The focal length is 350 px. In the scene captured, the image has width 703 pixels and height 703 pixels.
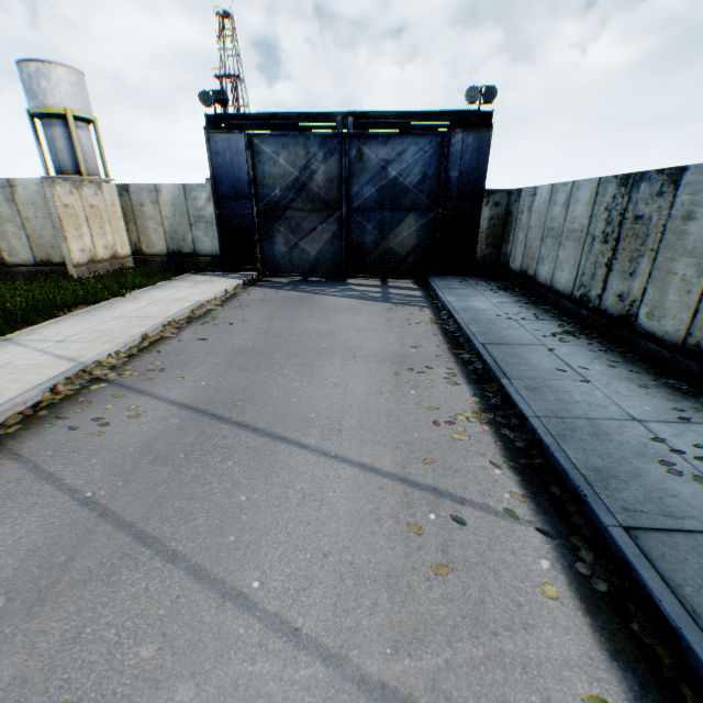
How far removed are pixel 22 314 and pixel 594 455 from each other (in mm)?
12662

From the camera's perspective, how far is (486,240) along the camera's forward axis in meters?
14.7

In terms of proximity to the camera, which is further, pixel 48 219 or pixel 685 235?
pixel 48 219

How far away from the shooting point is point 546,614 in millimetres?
2754

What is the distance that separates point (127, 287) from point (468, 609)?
563 inches

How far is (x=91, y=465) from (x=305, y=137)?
45.1 ft

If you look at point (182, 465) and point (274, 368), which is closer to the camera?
point (182, 465)

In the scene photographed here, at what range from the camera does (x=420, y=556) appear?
10.5 feet

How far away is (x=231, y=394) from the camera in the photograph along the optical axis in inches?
234

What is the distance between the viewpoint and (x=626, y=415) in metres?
5.04

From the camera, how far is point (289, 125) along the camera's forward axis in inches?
535

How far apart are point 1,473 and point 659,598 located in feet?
21.9

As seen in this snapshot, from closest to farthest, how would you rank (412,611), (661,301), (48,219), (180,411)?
(412,611) → (180,411) → (661,301) → (48,219)

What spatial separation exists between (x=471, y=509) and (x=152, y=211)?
55.7 ft

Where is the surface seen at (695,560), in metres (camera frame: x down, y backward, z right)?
(1.77, -2.96, 2.90)

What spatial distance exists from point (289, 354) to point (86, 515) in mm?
4527

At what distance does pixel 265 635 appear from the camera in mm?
2611

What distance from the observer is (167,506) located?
3725 mm

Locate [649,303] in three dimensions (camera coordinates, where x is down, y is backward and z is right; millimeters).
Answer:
(-907, -6676, 5664)

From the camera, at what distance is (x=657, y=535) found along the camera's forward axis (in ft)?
10.5

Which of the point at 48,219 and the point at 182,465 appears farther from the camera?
the point at 48,219

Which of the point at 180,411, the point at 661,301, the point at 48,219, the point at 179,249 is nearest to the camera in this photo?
the point at 180,411

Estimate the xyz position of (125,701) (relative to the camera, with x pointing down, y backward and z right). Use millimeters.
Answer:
(2249, -2260, -1451)
